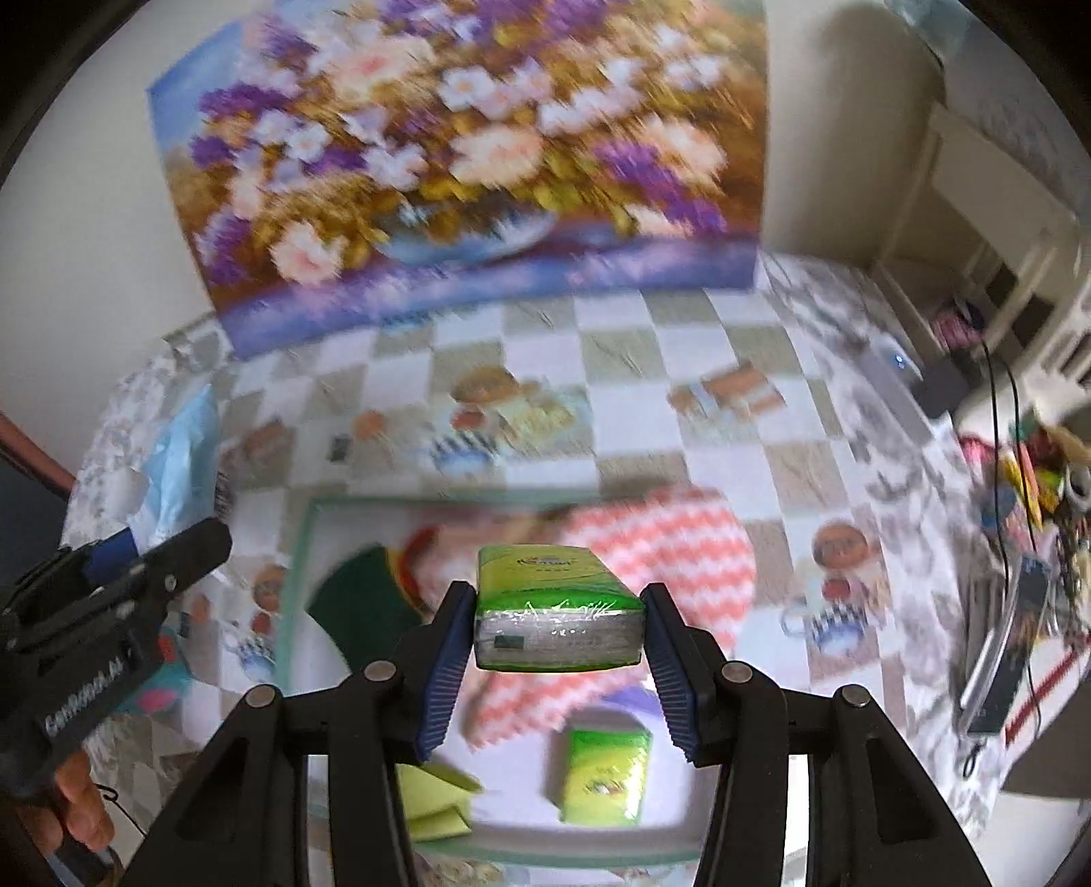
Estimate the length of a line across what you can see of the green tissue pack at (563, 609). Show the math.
Physical size ~ 4.5 cm
Opposite edges: (476, 609), (643, 609)
Size in pixels = 643 - 476 = 167 px
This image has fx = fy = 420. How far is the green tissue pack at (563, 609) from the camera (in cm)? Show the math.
Distance from the camera = focal length * physical size / size in pixels = 420 * 4.5 / 167 = 11.3 cm
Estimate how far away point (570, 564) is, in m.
0.136
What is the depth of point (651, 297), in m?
0.366
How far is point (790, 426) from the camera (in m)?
0.301
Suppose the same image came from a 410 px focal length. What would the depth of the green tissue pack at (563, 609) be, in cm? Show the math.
Distance from the camera = focal length * physical size / size in pixels = 410 * 4.5 / 167 = 11.0 cm
